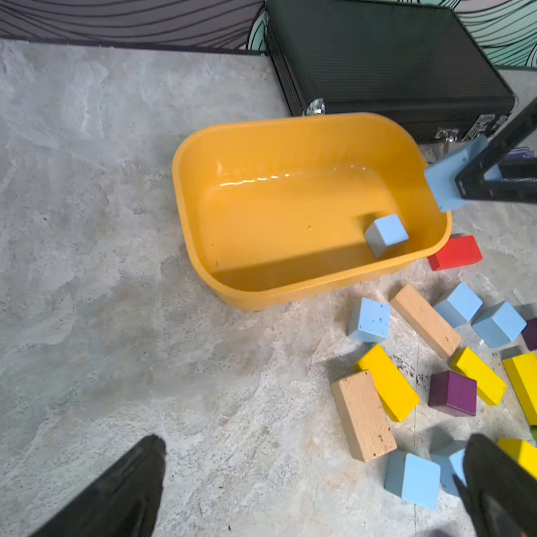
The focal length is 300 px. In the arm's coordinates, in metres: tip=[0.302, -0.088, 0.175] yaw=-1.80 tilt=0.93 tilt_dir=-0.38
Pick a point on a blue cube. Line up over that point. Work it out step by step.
Blue cube: pixel (413, 474)
Where the gripper would land: (273, 432)
Gap right in the image ≈ 0.106 m
Gap up in the image ≈ -0.027 m
Image right, in the arm's axes = (cos(yaw), sin(yaw)) = (cos(-1.80), sin(-1.80)) = (-0.227, -0.974)
Image up, in the arm's axes = (-sin(yaw), cos(yaw)) = (0.974, -0.227)
Move = gap right × image right + gap up × image up = 0.106 × (-0.227, -0.974) + (-0.027) × (0.974, -0.227) = (-0.050, -0.097) m
Goal = tip + move = (0.302, -0.088) + (-0.050, -0.097) = (0.252, -0.185) m
Distance to move = √((-0.050)² + (-0.097)²) = 0.109 m
Already lined up (within 0.02 m)? 0.109 ≥ 0.02, so no
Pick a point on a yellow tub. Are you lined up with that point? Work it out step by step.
Yellow tub: pixel (284, 187)
Where the gripper would land: (273, 432)
Gap right in the image ≈ -0.002 m
Gap up in the image ≈ 0.232 m
Image right, in the arm's axes = (cos(yaw), sin(yaw)) = (cos(-1.80), sin(-1.80)) = (-0.227, -0.974)
Image up, in the arm's axes = (-sin(yaw), cos(yaw)) = (0.974, -0.227)
Move = gap right × image right + gap up × image up = -0.002 × (-0.227, -0.974) + 0.232 × (0.974, -0.227) = (0.226, -0.051) m
Goal = tip + move = (0.302, -0.088) + (0.226, -0.051) = (0.528, -0.139) m
Distance to move = √(0.226² + (-0.051)²) = 0.232 m
Lined up (within 0.02 m)? 0.232 ≥ 0.02, so no
